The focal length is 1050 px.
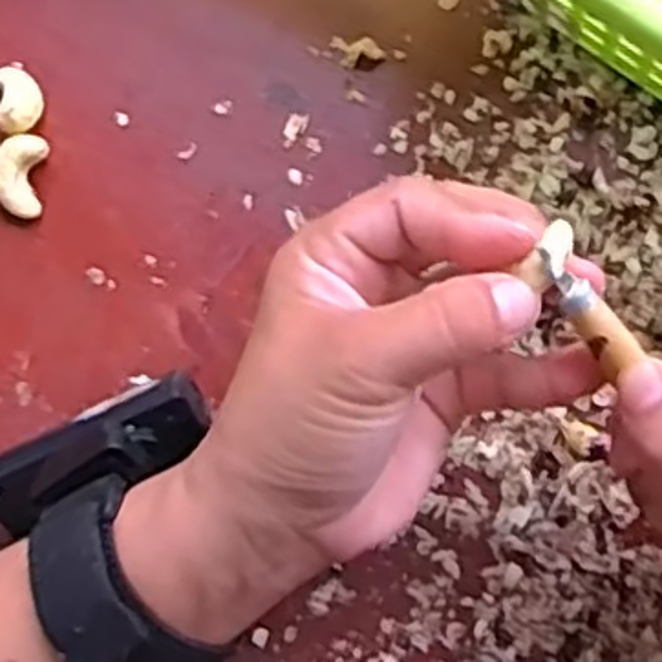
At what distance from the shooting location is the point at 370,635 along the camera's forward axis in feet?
1.137

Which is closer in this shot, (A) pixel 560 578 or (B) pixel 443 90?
(A) pixel 560 578

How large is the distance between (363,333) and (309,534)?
2.33 inches

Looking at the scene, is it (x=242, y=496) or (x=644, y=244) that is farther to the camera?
(x=644, y=244)

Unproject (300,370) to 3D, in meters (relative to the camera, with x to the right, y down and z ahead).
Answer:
(-0.007, 0.010, 0.265)

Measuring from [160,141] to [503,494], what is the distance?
0.578 feet

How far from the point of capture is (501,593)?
1.134ft

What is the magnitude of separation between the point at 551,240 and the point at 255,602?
13.0cm

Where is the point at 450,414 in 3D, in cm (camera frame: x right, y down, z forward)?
(3.5, 2.4, 30.2)

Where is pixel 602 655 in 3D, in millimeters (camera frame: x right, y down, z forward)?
(89, 106, 340)

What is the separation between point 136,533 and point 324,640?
0.092 metres

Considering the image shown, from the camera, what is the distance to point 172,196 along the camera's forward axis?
0.380 metres

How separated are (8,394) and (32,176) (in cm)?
7.8

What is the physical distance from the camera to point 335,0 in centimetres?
39.4

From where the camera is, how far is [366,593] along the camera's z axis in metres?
0.349

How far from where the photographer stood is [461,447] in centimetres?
35.8

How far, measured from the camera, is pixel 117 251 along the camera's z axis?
377mm

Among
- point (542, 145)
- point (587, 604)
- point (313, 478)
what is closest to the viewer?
point (313, 478)

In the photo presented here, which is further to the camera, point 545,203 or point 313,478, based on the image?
point 545,203

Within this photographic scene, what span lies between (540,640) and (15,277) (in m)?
0.218

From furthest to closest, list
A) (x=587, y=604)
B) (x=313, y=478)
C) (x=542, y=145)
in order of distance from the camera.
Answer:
(x=542, y=145), (x=587, y=604), (x=313, y=478)

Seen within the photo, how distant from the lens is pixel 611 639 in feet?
1.119

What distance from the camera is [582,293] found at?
266 millimetres
